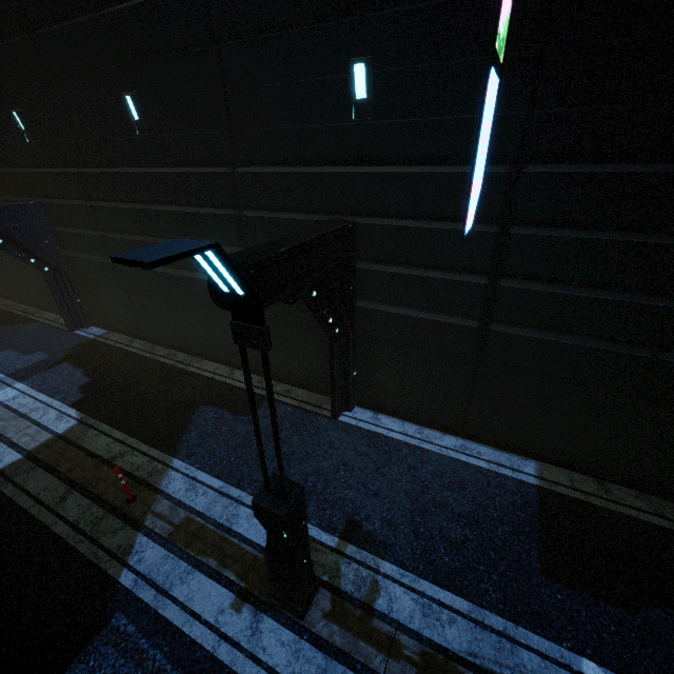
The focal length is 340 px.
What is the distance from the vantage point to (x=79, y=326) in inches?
549

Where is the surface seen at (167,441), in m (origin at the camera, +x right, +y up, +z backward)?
(-4.18, -2.59, -8.33)

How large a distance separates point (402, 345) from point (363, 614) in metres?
5.09

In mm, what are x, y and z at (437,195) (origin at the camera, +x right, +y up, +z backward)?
(1817, 2560, -6090)

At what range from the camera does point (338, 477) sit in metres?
7.30

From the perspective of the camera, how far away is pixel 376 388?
8.98 meters

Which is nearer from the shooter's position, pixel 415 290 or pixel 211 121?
pixel 415 290

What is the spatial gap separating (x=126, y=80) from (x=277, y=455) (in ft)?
32.7

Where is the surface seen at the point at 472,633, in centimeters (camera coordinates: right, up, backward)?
(197, -431, -489)

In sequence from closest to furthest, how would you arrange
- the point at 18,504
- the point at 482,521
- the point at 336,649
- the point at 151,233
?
1. the point at 336,649
2. the point at 482,521
3. the point at 18,504
4. the point at 151,233

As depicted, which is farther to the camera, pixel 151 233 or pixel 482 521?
pixel 151 233

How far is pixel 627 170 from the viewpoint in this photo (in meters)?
4.85

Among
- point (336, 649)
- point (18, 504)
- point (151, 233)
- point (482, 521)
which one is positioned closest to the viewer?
point (336, 649)

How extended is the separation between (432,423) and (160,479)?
6506 mm

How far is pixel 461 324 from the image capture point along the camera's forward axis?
6941 mm

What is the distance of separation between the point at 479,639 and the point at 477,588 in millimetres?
684

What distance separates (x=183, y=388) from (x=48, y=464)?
11.4 feet

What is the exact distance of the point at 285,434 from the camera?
847 centimetres

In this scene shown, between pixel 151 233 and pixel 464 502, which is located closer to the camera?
pixel 464 502

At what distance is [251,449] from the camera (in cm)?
806

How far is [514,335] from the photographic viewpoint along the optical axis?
21.5 ft

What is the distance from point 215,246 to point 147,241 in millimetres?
9612

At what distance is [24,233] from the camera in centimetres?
1162
